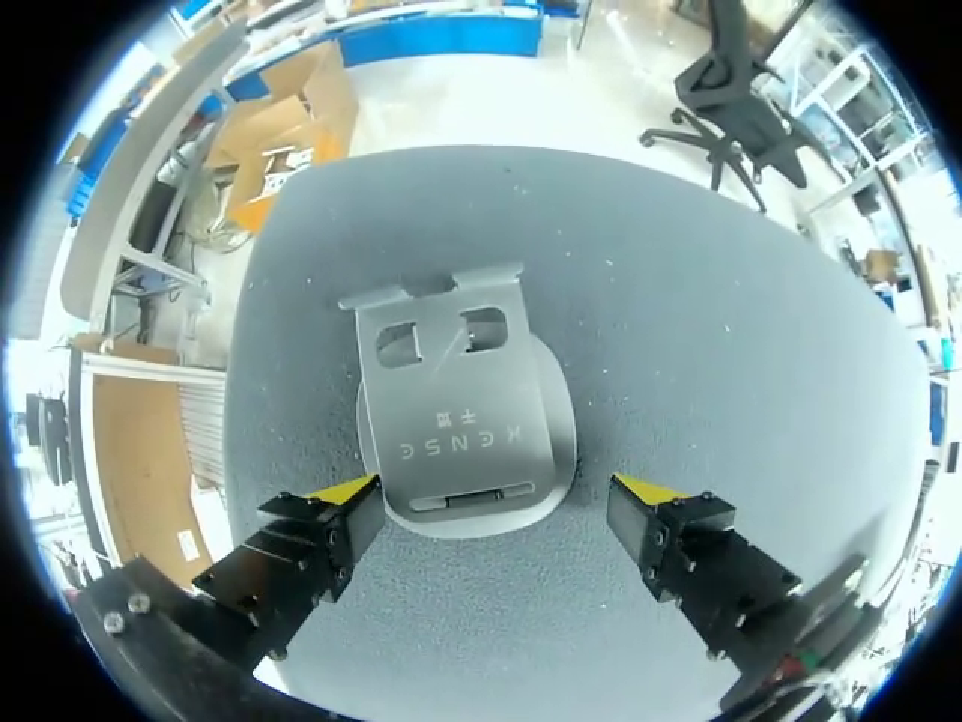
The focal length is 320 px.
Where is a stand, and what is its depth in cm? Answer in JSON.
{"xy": [459, 414], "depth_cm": 10.3}
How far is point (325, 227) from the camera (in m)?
0.128
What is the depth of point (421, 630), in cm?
11.3
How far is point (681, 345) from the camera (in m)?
0.127
